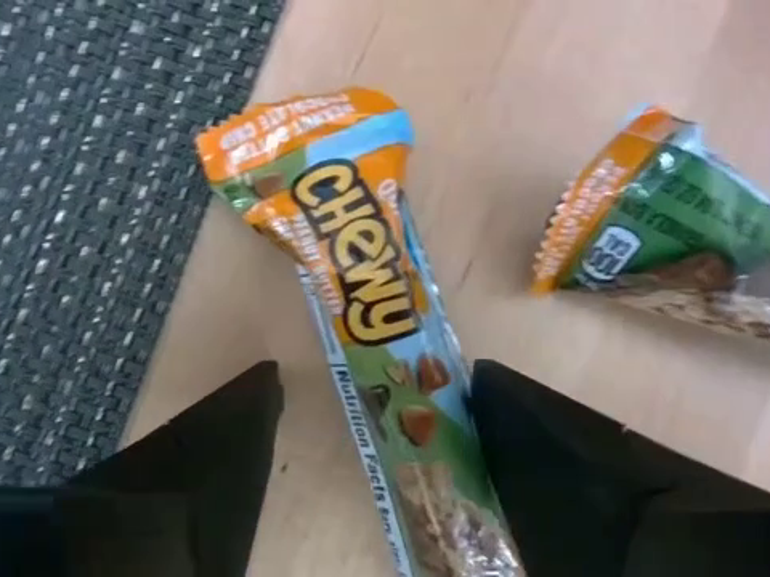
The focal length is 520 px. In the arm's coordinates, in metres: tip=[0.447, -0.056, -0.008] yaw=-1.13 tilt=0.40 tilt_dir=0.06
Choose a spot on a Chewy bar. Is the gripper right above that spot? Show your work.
Chewy bar: at (347, 289)
Going straight down, the gripper lands at: (359, 383)
Gap right in the picture ≈ -0.008 m
Gap up in the picture ≈ 0.018 m
Picture right, in the arm's axes = (cos(yaw), sin(yaw)) = (cos(-1.13), sin(-1.13)) = (0.427, -0.904)
Picture up, in the arm's axes = (-sin(yaw), cos(yaw)) = (0.904, 0.427)
Move = gap right × picture right + gap up × picture up = -0.008 × (0.427, -0.904) + 0.018 × (0.904, 0.427) = (0.013, 0.015) m
Target = tip + move = (0.447, -0.056) + (0.013, 0.015) = (0.460, -0.041) m
Length of the move = √(0.013² + 0.015²) = 0.01985 m
Lined up (within 0.02 m)? 0.01985 < 0.02, so yes
